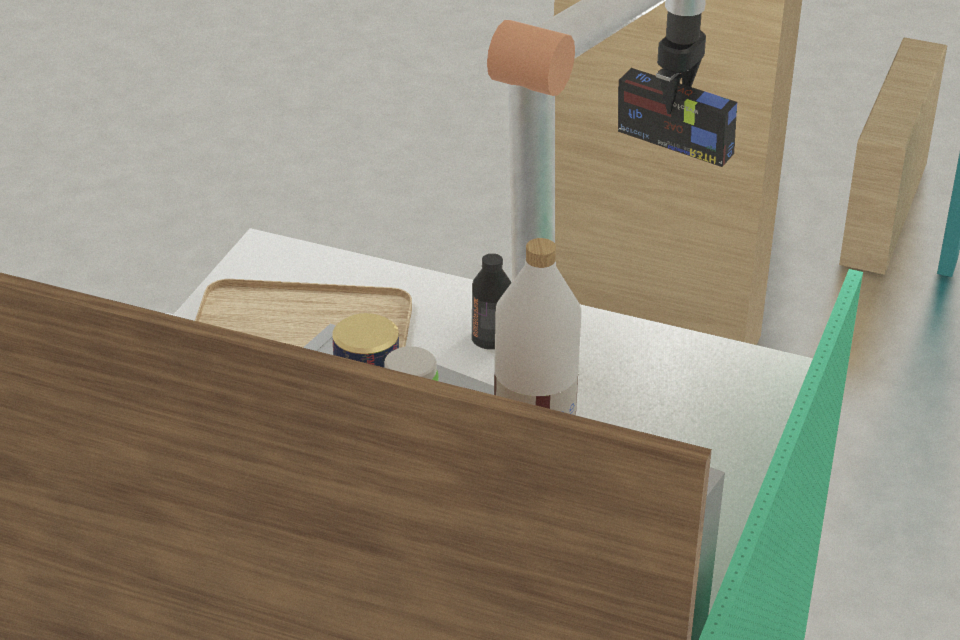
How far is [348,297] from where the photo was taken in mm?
2880

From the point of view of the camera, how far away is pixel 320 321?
111.39 inches

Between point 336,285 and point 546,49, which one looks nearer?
point 546,49

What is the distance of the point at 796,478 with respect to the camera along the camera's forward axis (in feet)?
8.103

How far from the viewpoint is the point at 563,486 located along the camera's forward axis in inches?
71.74

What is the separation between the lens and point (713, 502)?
2109mm

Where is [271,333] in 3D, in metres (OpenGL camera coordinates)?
(-0.306, -0.020, -2.804)

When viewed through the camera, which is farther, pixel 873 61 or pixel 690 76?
pixel 873 61

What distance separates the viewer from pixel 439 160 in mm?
4783

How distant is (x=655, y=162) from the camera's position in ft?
12.565

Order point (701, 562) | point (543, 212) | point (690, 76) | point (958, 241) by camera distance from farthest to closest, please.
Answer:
point (958, 241) → point (690, 76) → point (543, 212) → point (701, 562)

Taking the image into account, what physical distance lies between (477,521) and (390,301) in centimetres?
101.7

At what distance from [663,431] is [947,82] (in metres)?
2.813

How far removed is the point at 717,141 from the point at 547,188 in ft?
1.635

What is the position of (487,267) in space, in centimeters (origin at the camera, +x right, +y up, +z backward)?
(1.1, 7.5, -271.7)

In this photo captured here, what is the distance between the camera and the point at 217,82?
200.39 inches

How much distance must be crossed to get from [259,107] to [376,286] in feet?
7.226

